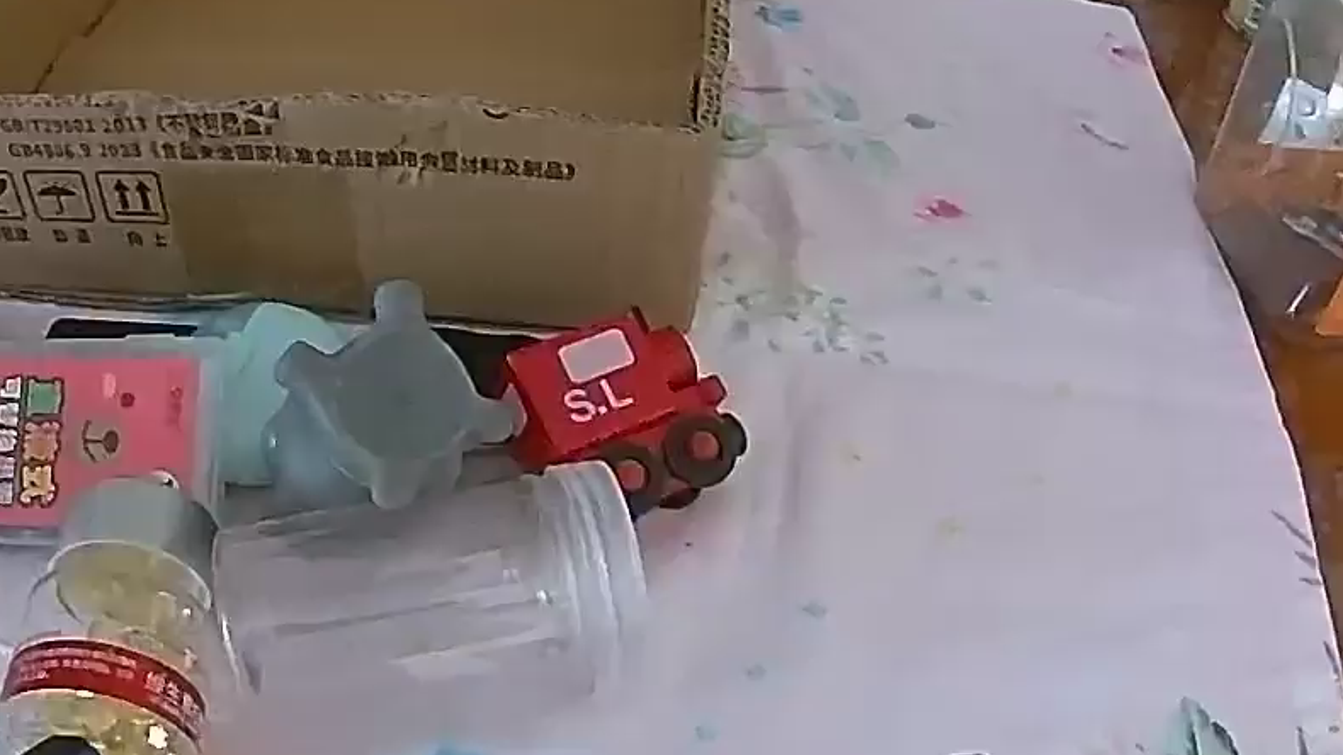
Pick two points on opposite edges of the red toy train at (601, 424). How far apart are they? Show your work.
Actual size ~ 5.6 cm
Opposite edges: (514, 451), (722, 388)
Size in pixels = sqrt((722 - 514)**2 + (451 - 388)**2) = 217 px
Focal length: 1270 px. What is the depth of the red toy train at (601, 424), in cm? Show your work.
Depth = focal length * actual size / size in pixels = 1270 * 5.6 / 217 = 32.8 cm
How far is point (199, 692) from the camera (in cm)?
26.7
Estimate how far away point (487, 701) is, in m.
0.295
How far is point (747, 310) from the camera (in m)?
0.381
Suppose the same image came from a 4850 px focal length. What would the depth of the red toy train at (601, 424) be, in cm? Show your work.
Depth = focal length * actual size / size in pixels = 4850 * 5.6 / 217 = 125.2 cm
